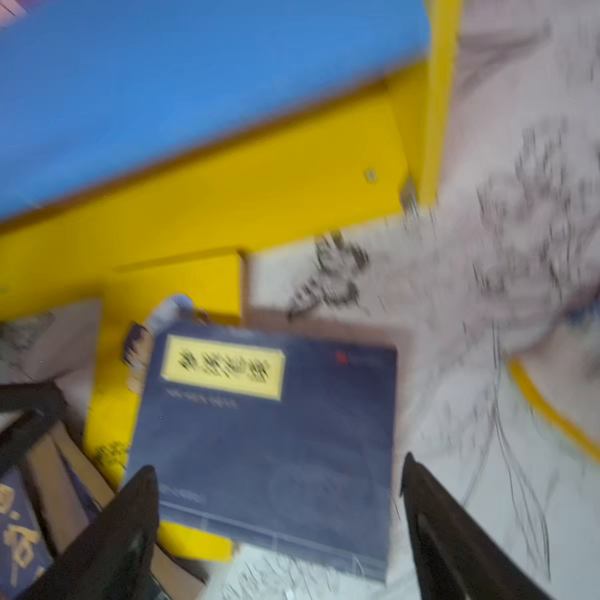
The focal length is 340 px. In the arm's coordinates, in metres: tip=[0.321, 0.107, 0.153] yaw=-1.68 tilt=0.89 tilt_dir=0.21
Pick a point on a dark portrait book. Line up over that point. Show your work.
Dark portrait book: pixel (265, 430)
Spot straight below the gripper: (353, 453)
Offset right in the image ≈ -0.058 m
Offset up in the image ≈ 0.014 m
Image right, in the arm's axes = (cos(yaw), sin(yaw)) = (cos(-1.68), sin(-1.68)) = (-0.109, -0.994)
Image up, in the arm's axes = (-sin(yaw), cos(yaw)) = (0.994, -0.109)
Move = offset right · image right + offset up · image up = -0.058 · (-0.109, -0.994) + 0.014 · (0.994, -0.109) = (0.020, 0.056) m
Target = tip + move = (0.321, 0.107) + (0.020, 0.056) = (0.341, 0.163) m
Length of the move = √(0.020² + 0.056²) = 0.059 m
Lined up already (within 0.02 m)? 0.059 ≥ 0.02, so no
